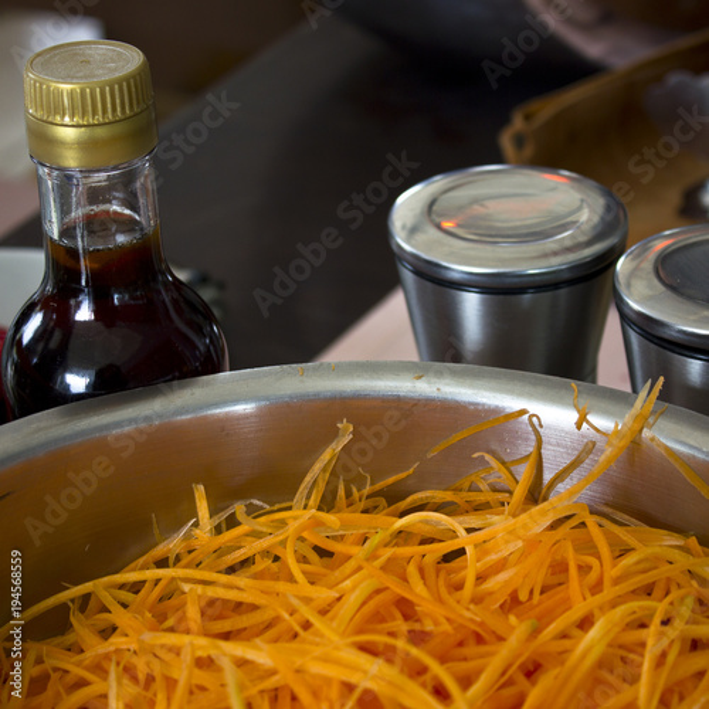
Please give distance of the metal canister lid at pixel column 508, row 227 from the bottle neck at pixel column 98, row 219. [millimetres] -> 119 mm.
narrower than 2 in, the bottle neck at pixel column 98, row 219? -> Yes.
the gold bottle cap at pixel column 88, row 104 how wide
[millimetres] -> 29 mm.
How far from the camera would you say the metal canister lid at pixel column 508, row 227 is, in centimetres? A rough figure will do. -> 42 cm.
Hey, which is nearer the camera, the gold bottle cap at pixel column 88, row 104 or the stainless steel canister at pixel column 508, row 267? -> The gold bottle cap.
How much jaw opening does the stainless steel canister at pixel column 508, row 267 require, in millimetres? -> 63 mm.
